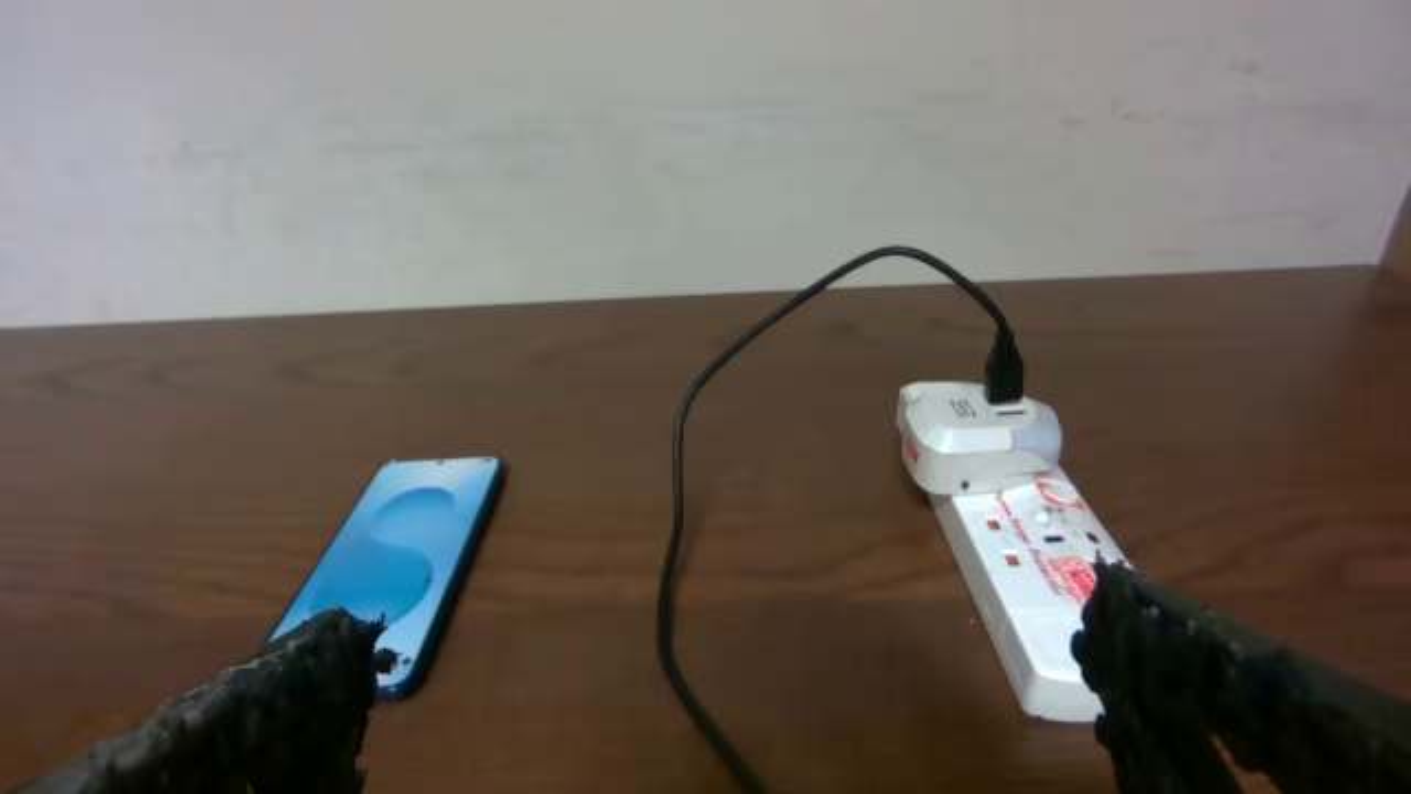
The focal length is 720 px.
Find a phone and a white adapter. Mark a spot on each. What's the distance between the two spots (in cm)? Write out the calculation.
Phone: pixel (389, 574), depth ≈ 33.0 cm
White adapter: pixel (1026, 537), depth ≈ 31.5 cm
Difference across the image ≈ 28.9 cm
Depth difference = 33.0 - 31.5 = 1.5 cm
Total distance = sqrt(difference across the image^2 + depth difference^2) = sqrt(28.9^2 + 1.5^2) = 28.9 cm
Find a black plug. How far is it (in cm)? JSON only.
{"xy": [1006, 362], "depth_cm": 33.9}
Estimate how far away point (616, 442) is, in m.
0.431
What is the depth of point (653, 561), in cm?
34.3
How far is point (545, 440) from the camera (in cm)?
43.5
